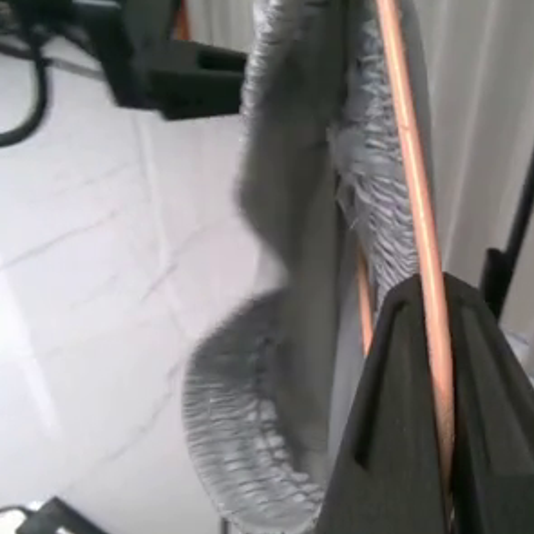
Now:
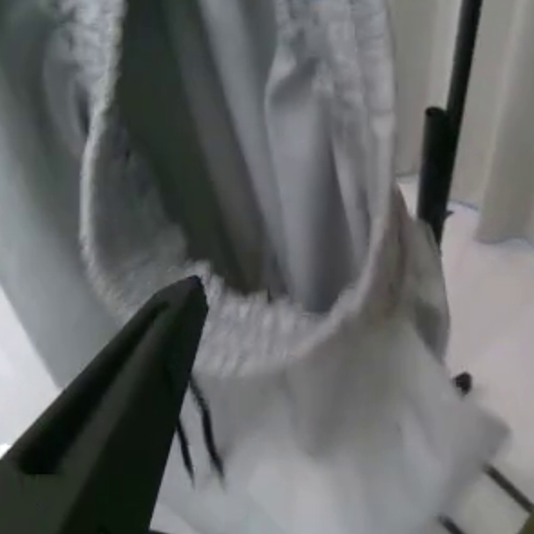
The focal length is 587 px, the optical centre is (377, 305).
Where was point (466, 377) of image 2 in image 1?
hidden
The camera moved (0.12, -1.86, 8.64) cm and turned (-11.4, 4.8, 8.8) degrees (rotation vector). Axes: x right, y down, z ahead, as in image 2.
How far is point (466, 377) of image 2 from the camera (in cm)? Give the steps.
Match in image 1: hidden, so can't triangulate
Depth ≈ 132.3 cm
